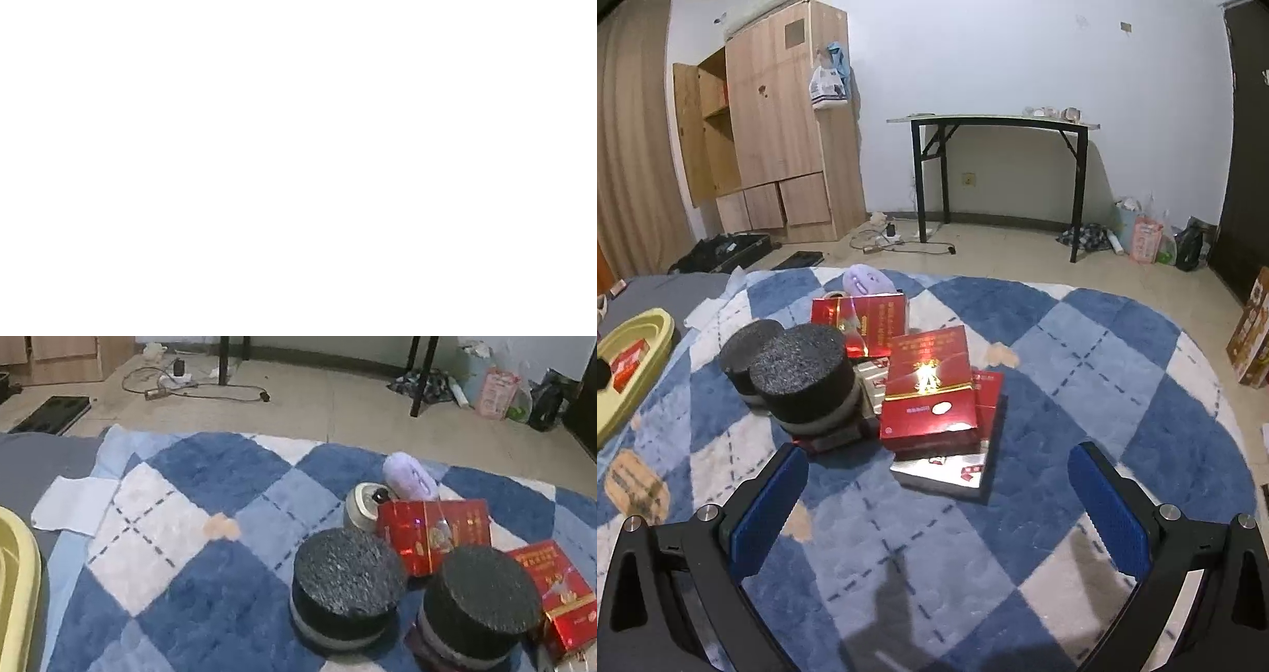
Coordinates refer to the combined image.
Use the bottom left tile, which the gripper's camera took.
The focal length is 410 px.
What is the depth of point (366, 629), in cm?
22.5
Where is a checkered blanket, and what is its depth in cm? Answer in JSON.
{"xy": [245, 657], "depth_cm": 24.1}
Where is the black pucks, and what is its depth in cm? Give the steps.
Location: (349, 573)
Edges: (342, 652), (353, 526)
Size in the image = sqrt((353 - 342)^2 + (652 - 526)^2) = 126 px
Actual size: about 7.6 cm
Distance = focal length * actual size / size in the image = 410 * 7.6 / 126 = 24.7 cm
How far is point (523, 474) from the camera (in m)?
1.338
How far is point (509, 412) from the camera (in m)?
1.604
